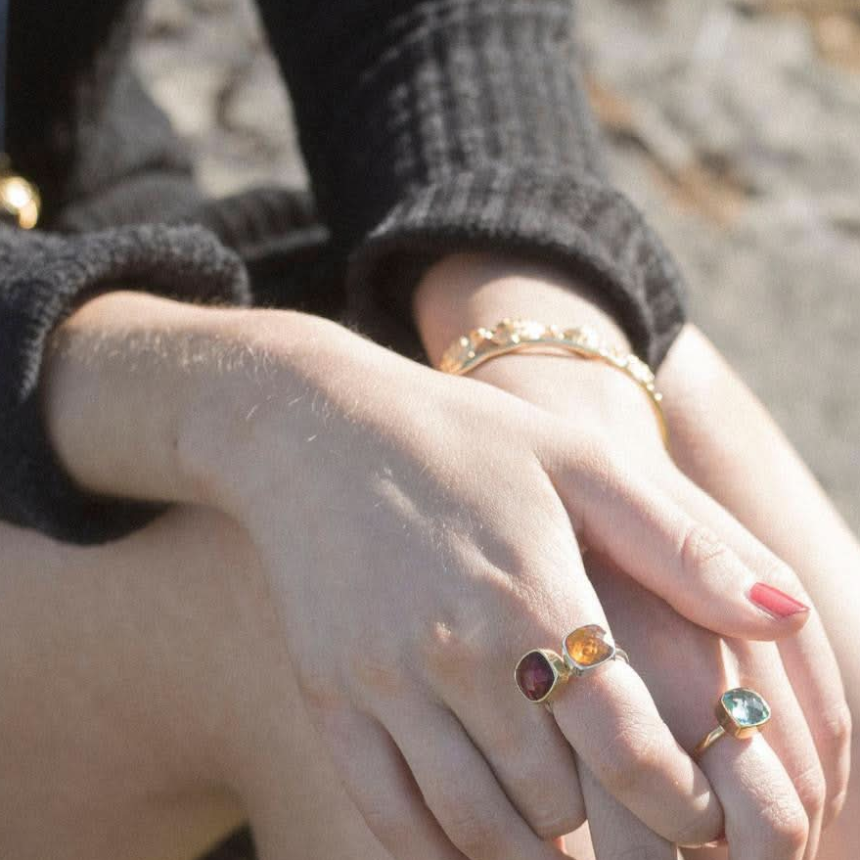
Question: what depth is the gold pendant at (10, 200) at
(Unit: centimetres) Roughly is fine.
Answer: It's roughly 62 centimetres from the lens.

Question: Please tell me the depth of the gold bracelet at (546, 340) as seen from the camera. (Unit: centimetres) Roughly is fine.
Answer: 49 centimetres.

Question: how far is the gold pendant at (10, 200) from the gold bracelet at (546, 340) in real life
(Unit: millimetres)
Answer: 219 millimetres

